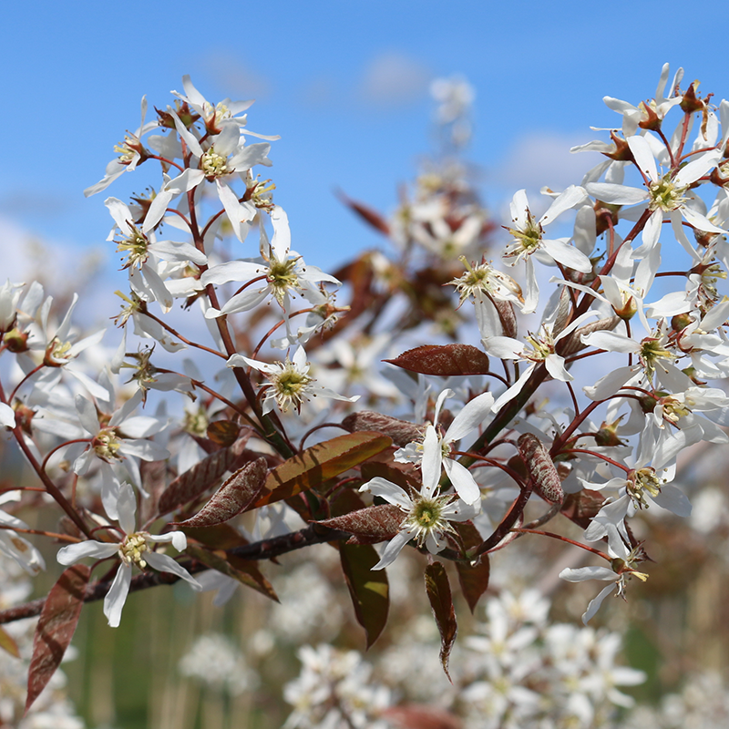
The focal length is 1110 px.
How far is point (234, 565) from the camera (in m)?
0.27
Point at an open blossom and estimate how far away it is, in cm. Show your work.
Pixel: (129, 554)
Edges: (60, 563), (186, 538)
Span in the image = sqrt((186 - 60)**2 + (563 - 538)**2) = 128 px
True span ~ 3.0 cm
Distance = focal length * true span / span in the image = 1110 * 3.0 / 128 = 26.0 cm
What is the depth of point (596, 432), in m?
0.26
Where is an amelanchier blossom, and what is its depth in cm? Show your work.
Pixel: (423, 506)
Edges: (386, 566), (434, 429)
Span in the image = sqrt((434 - 386)**2 + (566 - 429)**2) = 145 px
True span ~ 3.2 cm
Distance = focal length * true span / span in the image = 1110 * 3.2 / 145 = 24.5 cm
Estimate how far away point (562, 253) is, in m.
0.25
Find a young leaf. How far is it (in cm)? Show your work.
Pixel: (56, 628)
Edges: (25, 712), (78, 564)
Span in the image = sqrt((78 - 25)**2 + (712 - 564)**2) = 157 px
True span ~ 3.8 cm
Distance = focal length * true span / span in the image = 1110 * 3.8 / 157 = 26.9 cm
